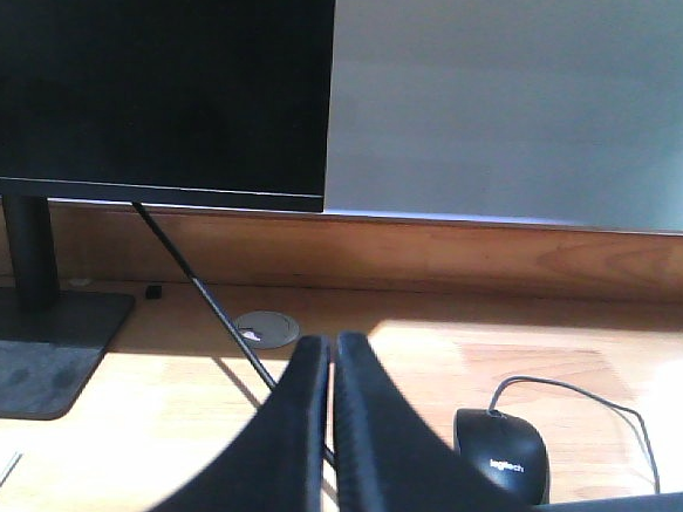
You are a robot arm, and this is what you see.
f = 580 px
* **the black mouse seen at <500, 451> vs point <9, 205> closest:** the black mouse seen at <500, 451>
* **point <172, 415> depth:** 17.3 inches
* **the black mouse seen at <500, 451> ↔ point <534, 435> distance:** 1.2 inches
